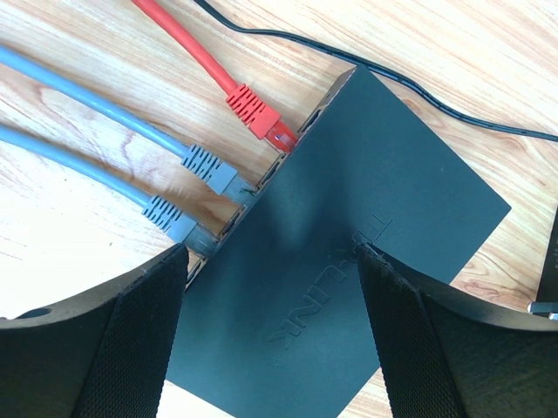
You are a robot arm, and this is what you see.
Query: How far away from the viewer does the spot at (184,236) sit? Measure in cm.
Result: The depth is 14.6 centimetres.
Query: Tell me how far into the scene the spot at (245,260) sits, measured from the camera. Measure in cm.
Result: 14.3 centimetres, roughly.
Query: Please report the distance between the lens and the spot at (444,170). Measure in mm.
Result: Depth: 147 millimetres.
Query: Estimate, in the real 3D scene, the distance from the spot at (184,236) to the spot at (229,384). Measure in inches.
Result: ~2.8 inches
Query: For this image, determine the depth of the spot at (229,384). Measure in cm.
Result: 15.4 centimetres.
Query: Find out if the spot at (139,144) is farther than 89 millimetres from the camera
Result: yes
